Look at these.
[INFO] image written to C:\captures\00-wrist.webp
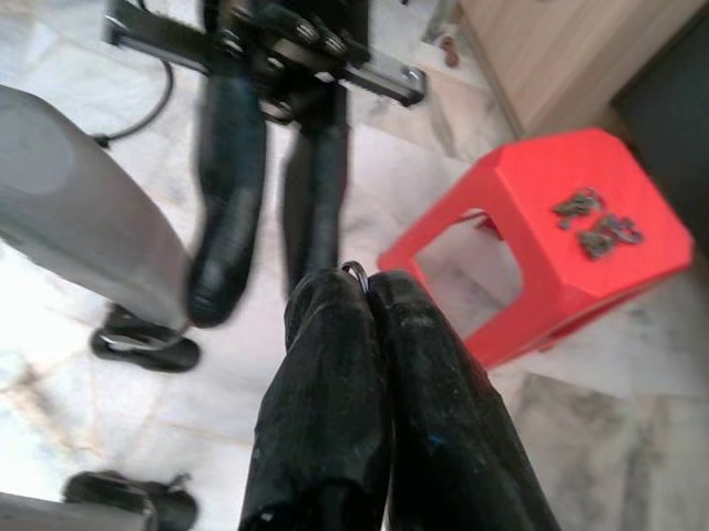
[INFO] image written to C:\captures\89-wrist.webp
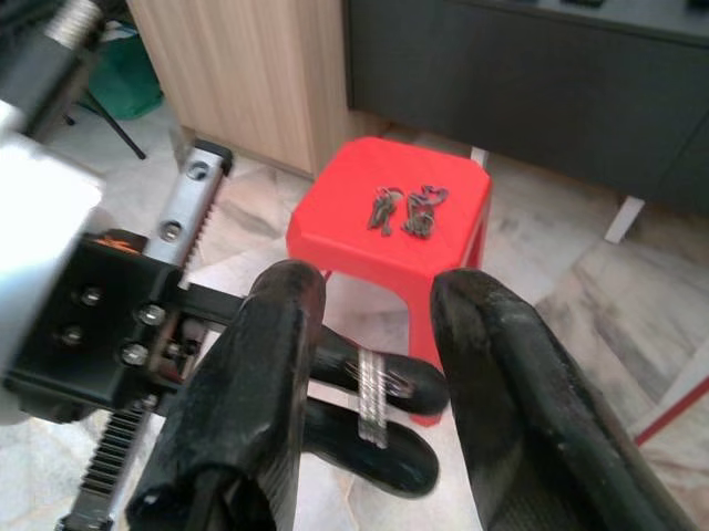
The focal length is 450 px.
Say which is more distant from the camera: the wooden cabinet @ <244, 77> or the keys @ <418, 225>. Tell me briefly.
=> The wooden cabinet is deeper.
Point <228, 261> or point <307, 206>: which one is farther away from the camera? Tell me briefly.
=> It would be point <228, 261>.
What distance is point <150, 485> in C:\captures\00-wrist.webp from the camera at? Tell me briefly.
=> Somewhere near 28.3 inches.
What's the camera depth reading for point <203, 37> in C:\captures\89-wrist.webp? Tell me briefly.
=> Roughly 43.7 inches from the viewpoint.
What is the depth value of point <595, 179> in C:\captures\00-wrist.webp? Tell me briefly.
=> Estimated at 26.6 inches.
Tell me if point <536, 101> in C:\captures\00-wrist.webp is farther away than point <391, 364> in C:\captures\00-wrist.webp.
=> yes
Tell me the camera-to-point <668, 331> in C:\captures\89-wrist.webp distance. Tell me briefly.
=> Estimated at 39.5 inches.
